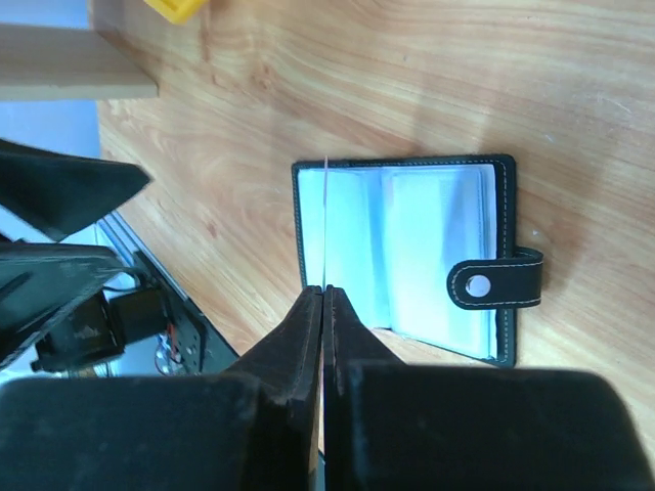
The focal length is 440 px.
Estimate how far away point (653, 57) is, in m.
0.147
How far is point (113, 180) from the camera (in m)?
0.238
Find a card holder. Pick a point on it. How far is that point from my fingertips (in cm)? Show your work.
Where the fingertips would meet: pixel (304, 296), depth ≈ 14.9 cm
Card holder: pixel (382, 255), depth ≈ 25.2 cm
Forward = object depth − fingertip depth = 25.2 − 14.9 = 10.3 cm
Right of the fingertips ≈ 4.0 cm
Down from the fingertips ≈ -1.1 cm
Distance = √(forward² + right² + down²) = √(10.3² + 4.0² + (-1.1)²) = 11.1 cm
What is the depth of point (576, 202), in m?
0.175
